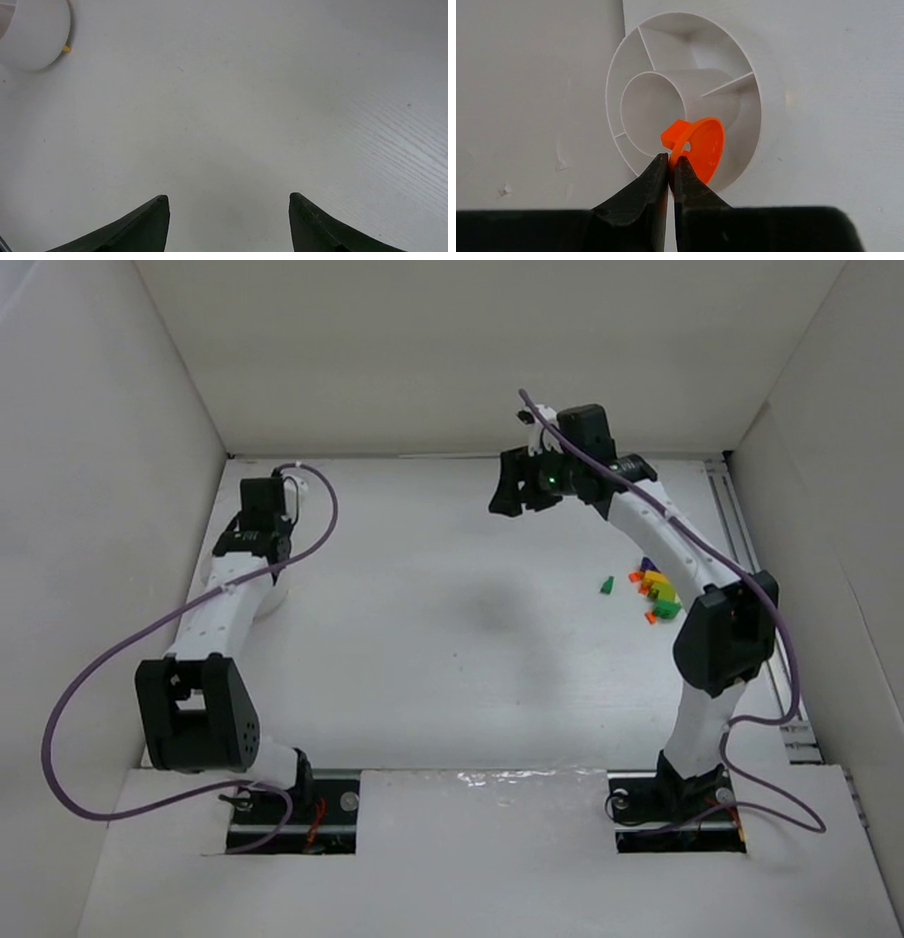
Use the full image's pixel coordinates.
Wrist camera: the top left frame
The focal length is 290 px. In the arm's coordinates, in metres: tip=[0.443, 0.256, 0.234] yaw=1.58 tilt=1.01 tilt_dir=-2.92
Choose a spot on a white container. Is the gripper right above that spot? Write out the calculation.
White container: pixel (29, 22)
Spot straight below the gripper: (292, 194)
Gap right in the image ~ -0.334 m
Gap up in the image ~ 0.236 m
Image right, in the arm's axes = (cos(yaw), sin(yaw)) = (cos(1.58), sin(1.58)) = (-0.009, 1.000)
Image up, in the arm's axes = (-sin(yaw), cos(yaw)) = (-1.000, -0.009)
Move = gap right * image right + gap up * image up = -0.334 * (-0.009, 1.000) + 0.236 * (-1.000, -0.009) = (-0.233, -0.336) m
Goal = tip + move = (0.443, 0.256) + (-0.233, -0.336) = (0.210, -0.080) m
Distance to move = sqrt((-0.233)**2 + (-0.336)**2) = 0.409 m
Lined up (within 0.02 m)? 0.409 >= 0.02, so no
